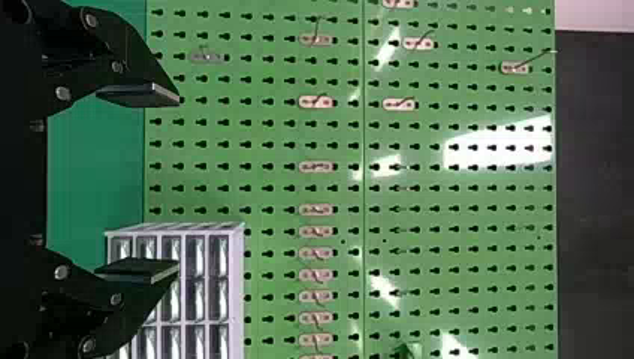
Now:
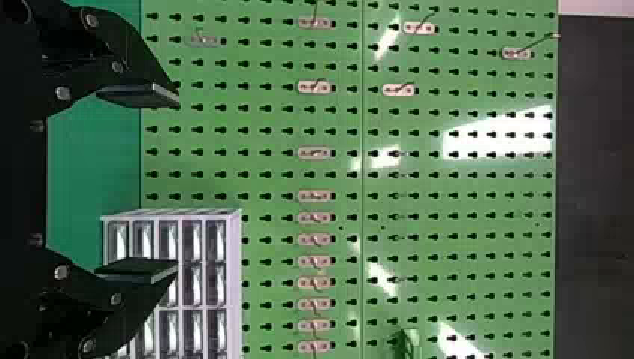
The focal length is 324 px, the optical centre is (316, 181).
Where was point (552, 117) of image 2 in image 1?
[551, 130]
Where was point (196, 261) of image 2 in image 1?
[199, 275]
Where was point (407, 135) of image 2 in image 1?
[408, 148]
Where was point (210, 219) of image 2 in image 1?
[213, 233]
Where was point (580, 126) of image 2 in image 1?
[580, 138]
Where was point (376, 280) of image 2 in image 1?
[377, 293]
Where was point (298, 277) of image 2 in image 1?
[300, 291]
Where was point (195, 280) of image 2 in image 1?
[197, 295]
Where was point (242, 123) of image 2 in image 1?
[245, 138]
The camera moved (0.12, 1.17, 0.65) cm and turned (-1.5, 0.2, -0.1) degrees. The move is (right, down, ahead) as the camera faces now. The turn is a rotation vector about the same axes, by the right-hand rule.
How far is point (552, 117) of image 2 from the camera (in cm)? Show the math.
Match in image 1: (551, 130)
Lens distortion: small
Corrected for the turn = (551, 130) rotated by (1.5, -0.2, 0.1) degrees = (550, 122)
Disparity in y = 122 - 117 = 5 px, too small to triangulate
Estimated depth ≈ 80.2 cm
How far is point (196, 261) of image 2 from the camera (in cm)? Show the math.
Match in image 1: (199, 275)
Lens distortion: small
Corrected for the turn = (199, 275) rotated by (1.5, -0.2, 0.1) degrees = (198, 266)
Disparity in y = 266 - 261 = 5 px, too small to triangulate
Estimated depth ≈ 57.3 cm
